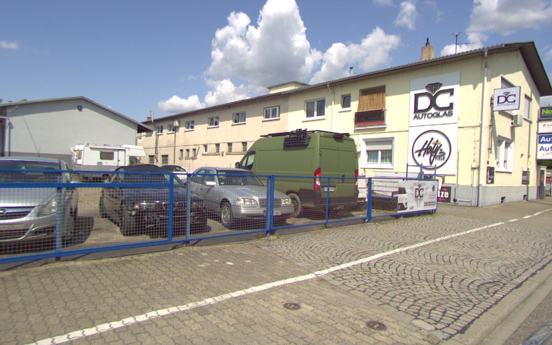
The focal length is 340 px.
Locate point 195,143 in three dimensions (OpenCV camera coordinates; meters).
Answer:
(-8.38, -2.84, 35.10)

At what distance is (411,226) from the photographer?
31.7 feet

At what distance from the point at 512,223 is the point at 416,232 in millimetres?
4813

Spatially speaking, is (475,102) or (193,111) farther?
(193,111)

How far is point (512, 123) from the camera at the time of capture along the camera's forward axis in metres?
19.5

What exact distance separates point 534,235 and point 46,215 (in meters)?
11.0

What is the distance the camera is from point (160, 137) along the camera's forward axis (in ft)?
139

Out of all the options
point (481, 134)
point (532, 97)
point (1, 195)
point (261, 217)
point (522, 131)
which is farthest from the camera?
point (532, 97)

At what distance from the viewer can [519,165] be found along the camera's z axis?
20717 millimetres

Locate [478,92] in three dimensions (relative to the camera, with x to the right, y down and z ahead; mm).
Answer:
(9757, -3708, 17320)

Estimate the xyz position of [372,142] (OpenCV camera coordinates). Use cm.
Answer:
(588, -175, 2154)

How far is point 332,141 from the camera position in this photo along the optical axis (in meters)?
10.3

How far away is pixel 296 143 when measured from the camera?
10.4 meters

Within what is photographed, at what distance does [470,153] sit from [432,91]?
370 centimetres

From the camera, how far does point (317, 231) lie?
824 cm

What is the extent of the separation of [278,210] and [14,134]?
2848 cm

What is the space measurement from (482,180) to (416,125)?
4.25m

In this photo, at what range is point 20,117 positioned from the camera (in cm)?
2697

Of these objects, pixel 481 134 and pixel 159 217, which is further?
pixel 481 134

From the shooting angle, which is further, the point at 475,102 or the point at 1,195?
the point at 475,102

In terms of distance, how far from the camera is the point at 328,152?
10.1 m

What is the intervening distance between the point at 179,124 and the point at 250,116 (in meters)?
12.6

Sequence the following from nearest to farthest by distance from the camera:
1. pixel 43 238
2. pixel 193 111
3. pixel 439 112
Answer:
pixel 43 238, pixel 439 112, pixel 193 111
